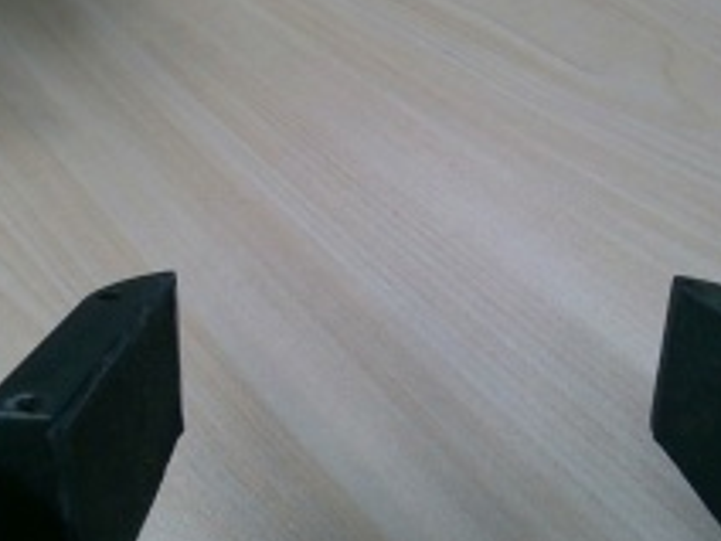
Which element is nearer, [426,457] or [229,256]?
[426,457]

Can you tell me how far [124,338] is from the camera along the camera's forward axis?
0.263ft

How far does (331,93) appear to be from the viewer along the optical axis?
8.08 inches

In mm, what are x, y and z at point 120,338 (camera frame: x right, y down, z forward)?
(-26, 7, 80)

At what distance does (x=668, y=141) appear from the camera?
18.2 cm

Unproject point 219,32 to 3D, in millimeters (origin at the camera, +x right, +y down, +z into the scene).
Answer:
(-44, -74, 228)

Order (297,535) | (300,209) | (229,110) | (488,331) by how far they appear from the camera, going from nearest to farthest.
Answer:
1. (297,535)
2. (488,331)
3. (300,209)
4. (229,110)

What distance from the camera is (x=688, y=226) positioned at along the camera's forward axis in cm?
16.6

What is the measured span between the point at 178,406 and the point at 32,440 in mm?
35

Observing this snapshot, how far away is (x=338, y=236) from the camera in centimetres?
17.3

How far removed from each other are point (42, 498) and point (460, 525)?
82 mm

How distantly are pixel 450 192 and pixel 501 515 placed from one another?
0.258 feet

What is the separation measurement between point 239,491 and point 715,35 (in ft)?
0.57

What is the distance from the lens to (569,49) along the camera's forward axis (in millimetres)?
208

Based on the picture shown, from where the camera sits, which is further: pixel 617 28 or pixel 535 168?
pixel 617 28

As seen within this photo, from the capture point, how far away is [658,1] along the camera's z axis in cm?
21.8

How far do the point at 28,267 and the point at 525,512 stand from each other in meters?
0.12

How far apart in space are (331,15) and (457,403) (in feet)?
0.45

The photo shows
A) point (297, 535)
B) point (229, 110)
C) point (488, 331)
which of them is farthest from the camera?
point (229, 110)

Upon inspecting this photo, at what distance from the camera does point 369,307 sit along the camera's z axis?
159 mm

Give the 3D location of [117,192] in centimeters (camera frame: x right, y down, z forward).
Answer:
(-6.3, -2.0, 18.8)

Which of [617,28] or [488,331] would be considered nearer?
[488,331]

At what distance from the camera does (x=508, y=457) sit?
0.14 meters
